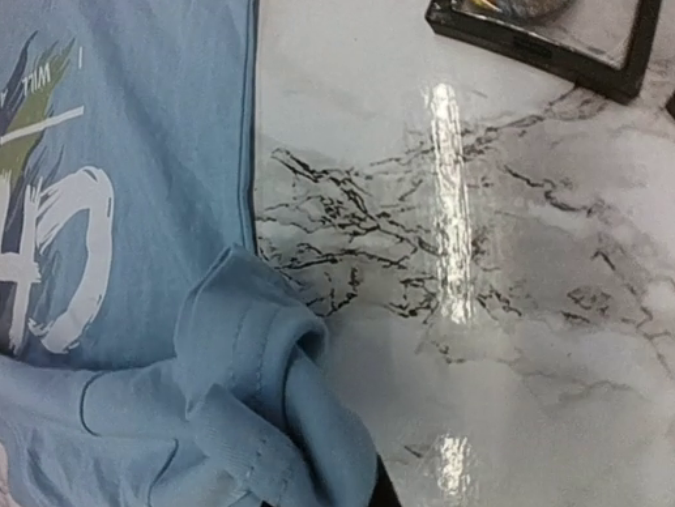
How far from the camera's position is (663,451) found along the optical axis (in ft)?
0.36

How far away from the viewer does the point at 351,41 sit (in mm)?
146

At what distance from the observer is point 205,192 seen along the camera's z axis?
0.551 ft

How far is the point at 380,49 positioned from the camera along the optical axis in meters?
0.14

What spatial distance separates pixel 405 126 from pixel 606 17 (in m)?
0.08

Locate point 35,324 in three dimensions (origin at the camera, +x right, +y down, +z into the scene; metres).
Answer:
(-0.172, 0.041, 0.215)

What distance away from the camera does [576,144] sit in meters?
0.12

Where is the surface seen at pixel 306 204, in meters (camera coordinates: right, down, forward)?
(-0.011, -0.017, 0.154)

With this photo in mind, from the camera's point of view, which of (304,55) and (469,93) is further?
(304,55)

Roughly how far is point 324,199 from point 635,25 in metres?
0.12

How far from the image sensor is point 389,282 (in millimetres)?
144

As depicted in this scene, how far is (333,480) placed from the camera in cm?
7.8

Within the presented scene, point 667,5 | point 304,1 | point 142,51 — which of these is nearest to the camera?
point 667,5

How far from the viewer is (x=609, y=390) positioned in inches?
4.65

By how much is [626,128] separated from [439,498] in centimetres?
13.5

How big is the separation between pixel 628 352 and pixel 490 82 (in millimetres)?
93

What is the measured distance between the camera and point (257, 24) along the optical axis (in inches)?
6.26

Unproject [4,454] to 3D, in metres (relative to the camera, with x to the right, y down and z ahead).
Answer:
(-0.247, 0.152, 0.249)

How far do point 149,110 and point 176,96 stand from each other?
16 mm

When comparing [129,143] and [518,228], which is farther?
[129,143]

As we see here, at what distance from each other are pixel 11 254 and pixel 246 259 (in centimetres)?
18.0

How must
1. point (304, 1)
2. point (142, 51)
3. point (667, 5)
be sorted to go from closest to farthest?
point (667, 5), point (304, 1), point (142, 51)

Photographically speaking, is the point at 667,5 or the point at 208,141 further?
the point at 208,141
